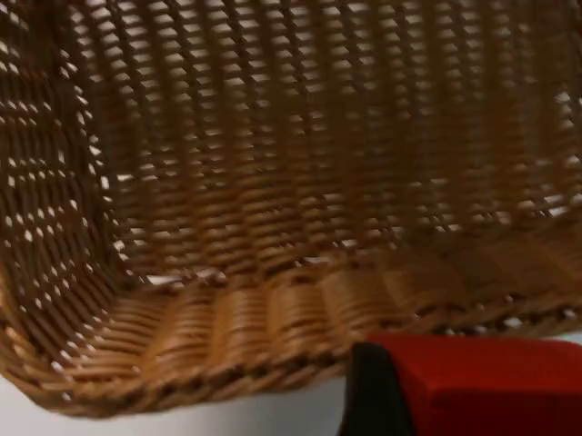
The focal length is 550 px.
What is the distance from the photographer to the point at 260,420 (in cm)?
29.6

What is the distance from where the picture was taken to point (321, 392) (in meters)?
0.31

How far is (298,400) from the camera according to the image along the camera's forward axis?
0.30m

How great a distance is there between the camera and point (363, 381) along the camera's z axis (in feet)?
0.32

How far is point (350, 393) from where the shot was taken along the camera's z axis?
96 mm

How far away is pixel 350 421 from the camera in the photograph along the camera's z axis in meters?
0.09
